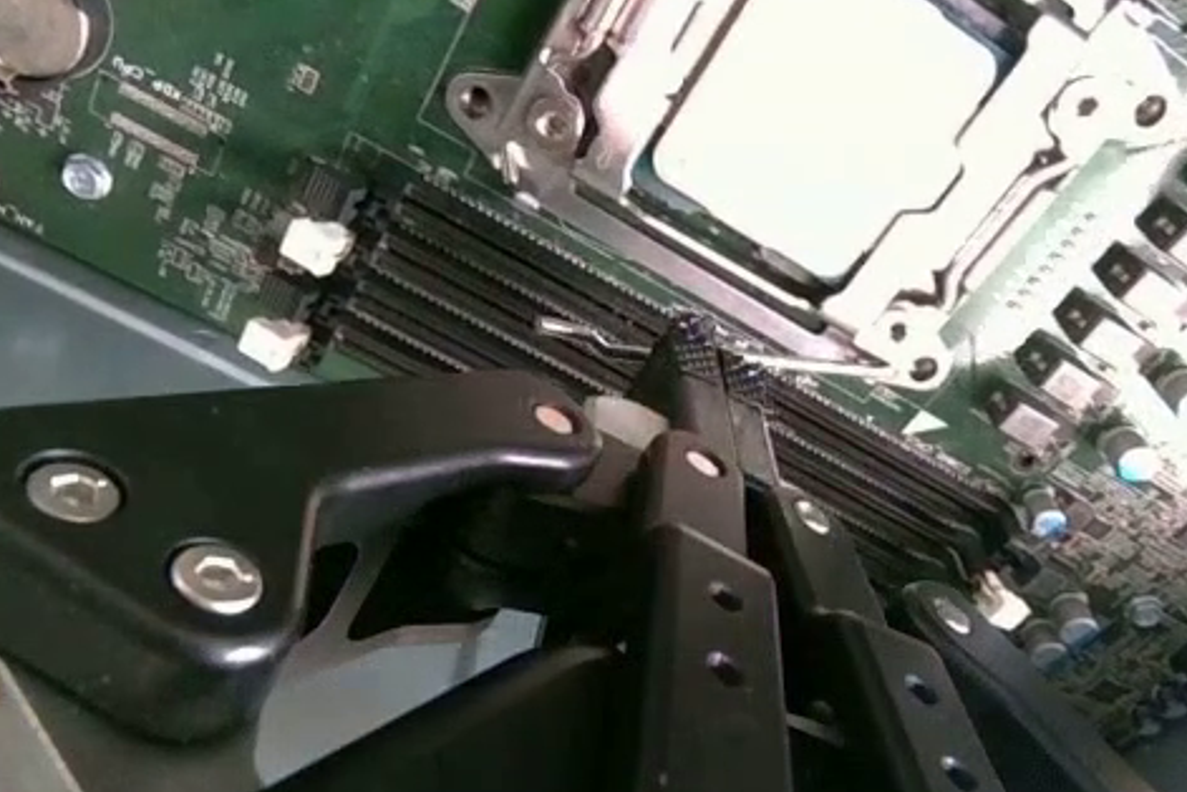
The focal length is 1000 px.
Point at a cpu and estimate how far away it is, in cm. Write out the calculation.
Position in the image: (837, 94)
Opposite edges: (721, 44), (947, 187)
Span in the image = sqrt((947 - 721)**2 + (187 - 44)**2) = 267 px
Physical span ~ 4.3 cm
Depth = focal length * physical span / span in the image = 1000 * 4.3 / 267 = 16.1 cm
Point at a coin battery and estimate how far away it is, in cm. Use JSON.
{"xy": [21, 1], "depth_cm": 15.0}
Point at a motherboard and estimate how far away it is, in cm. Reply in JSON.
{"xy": [273, 13], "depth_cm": 15.6}
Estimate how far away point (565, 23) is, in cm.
15.1
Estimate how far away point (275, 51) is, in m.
0.159
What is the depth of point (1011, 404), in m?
0.186
